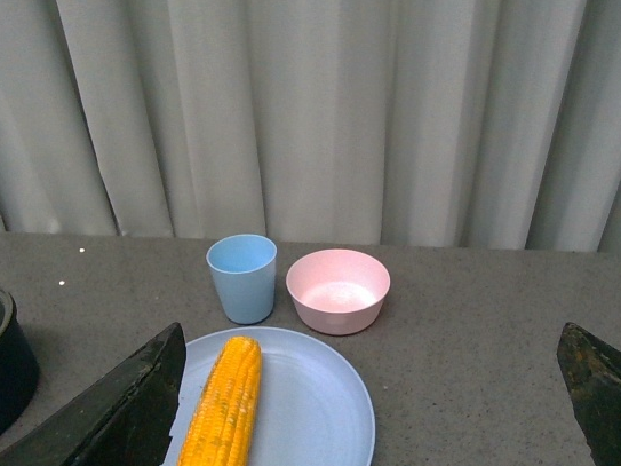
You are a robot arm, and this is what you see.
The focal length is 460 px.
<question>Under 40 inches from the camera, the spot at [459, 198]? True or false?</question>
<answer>true</answer>
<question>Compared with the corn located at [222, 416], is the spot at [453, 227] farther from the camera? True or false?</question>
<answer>true</answer>
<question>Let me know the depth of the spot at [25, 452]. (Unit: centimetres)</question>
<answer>It's roughly 6.5 centimetres from the lens.</answer>
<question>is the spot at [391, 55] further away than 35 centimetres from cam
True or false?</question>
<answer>true</answer>
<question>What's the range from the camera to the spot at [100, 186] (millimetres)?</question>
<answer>Somewhere near 673 millimetres.</answer>
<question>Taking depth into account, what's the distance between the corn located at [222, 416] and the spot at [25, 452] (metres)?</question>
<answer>About 0.322 metres apart.</answer>
